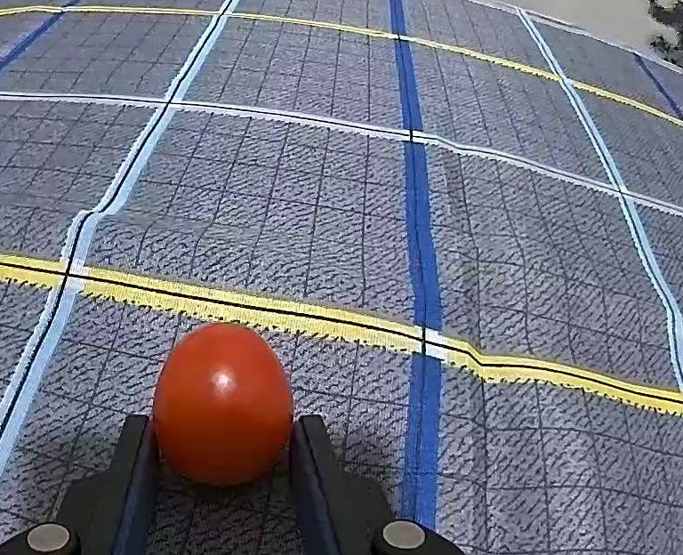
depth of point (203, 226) The camera is 17.0 cm from point (203, 226).
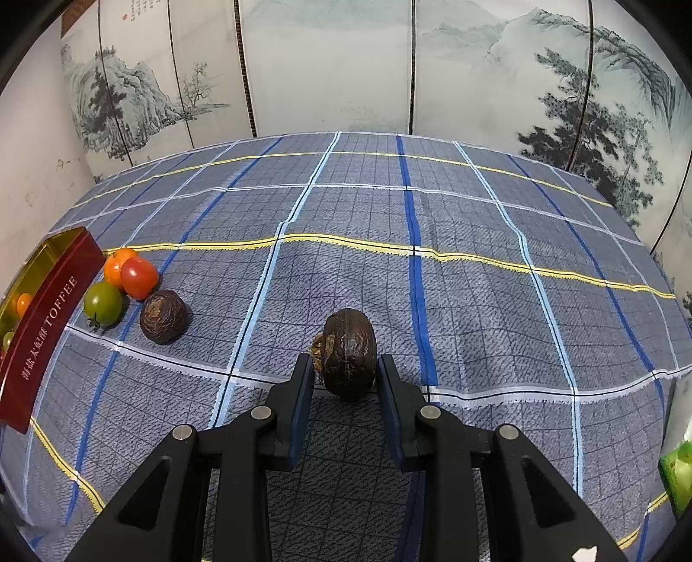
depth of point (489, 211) The camera is 23.0 cm from point (489, 211).
